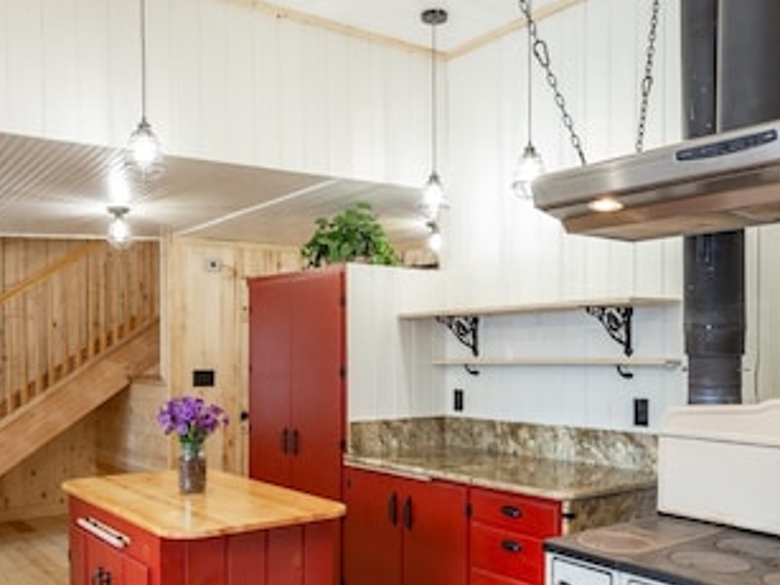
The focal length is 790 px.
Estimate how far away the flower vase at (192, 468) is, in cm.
288.3
